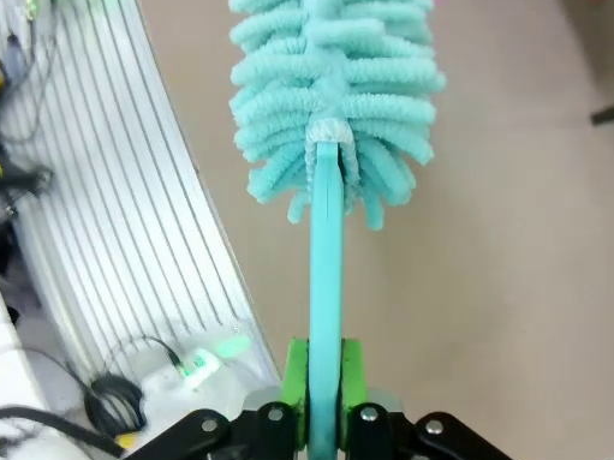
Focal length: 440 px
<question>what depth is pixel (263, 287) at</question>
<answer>~18.1 in</answer>
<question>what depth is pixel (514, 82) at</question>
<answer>~13.5 in</answer>
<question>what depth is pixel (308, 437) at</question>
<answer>~4.6 in</answer>
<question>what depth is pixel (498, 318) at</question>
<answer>~15.1 in</answer>
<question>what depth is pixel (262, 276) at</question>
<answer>~18.1 in</answer>
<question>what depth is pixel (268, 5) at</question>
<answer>~5.2 in</answer>
